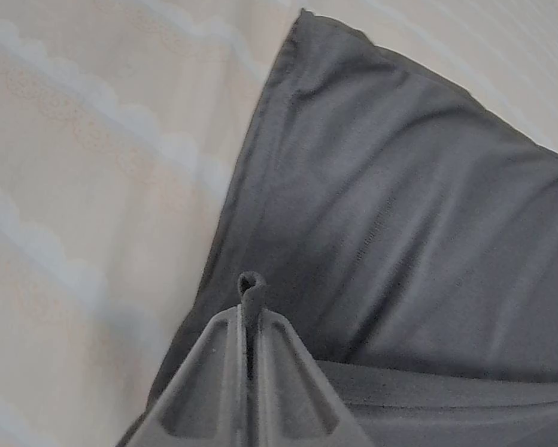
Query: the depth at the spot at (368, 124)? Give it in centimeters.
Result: 17.7 cm
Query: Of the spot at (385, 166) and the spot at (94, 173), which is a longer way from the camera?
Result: The spot at (385, 166)
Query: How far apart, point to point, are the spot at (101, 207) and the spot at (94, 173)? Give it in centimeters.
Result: 1.8 cm
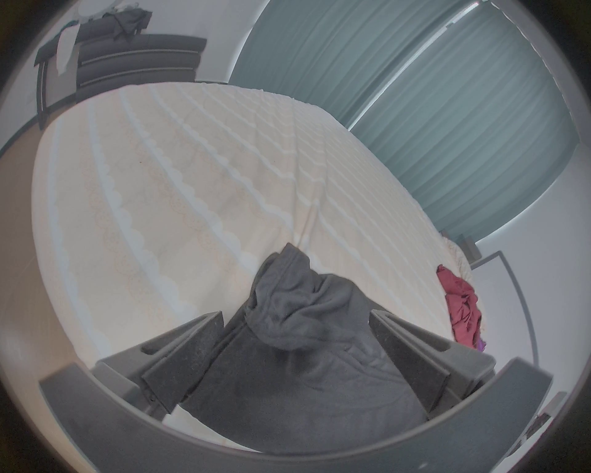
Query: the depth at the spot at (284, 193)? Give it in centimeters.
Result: 24.5 cm
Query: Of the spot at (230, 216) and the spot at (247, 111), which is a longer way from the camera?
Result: The spot at (247, 111)
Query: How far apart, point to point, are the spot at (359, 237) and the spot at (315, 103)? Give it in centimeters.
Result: 160.9 cm
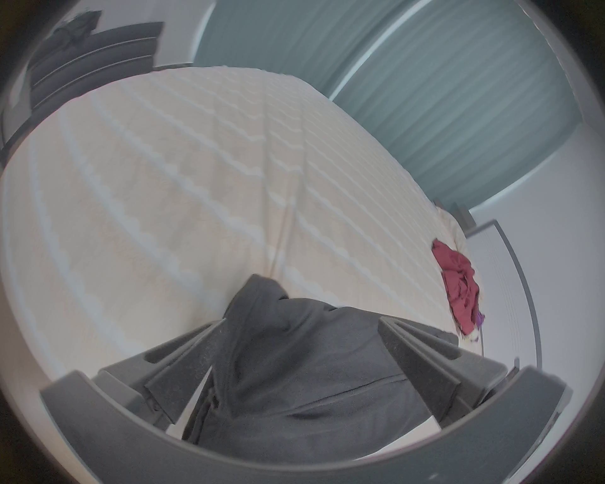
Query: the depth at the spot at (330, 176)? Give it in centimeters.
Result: 34.1 cm
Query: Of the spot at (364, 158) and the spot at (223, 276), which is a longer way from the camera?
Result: The spot at (364, 158)
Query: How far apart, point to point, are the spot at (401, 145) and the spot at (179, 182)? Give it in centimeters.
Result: 164.3 cm
